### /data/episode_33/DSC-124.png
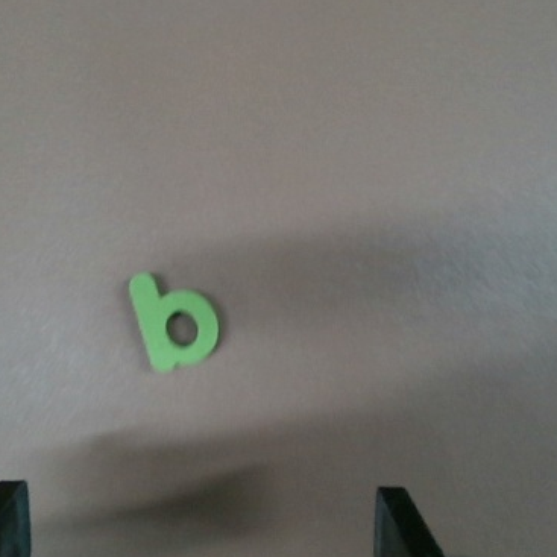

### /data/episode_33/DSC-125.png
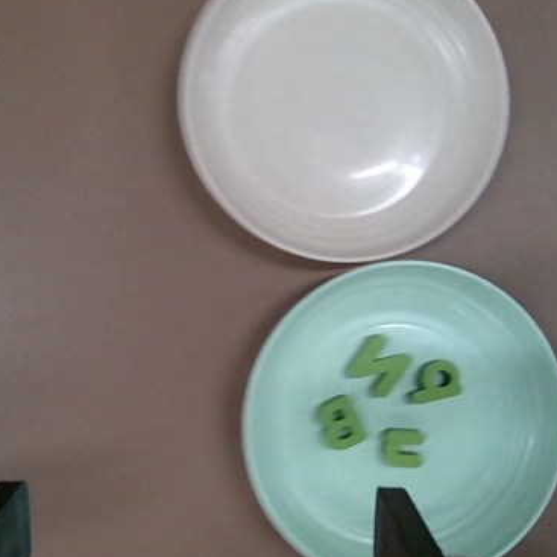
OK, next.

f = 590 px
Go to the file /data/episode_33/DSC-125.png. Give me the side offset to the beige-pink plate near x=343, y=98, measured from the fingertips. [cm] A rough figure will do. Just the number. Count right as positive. +8
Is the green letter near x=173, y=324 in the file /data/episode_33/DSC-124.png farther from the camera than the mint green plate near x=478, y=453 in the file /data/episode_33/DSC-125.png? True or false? false
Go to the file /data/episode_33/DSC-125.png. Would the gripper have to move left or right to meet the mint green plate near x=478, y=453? right
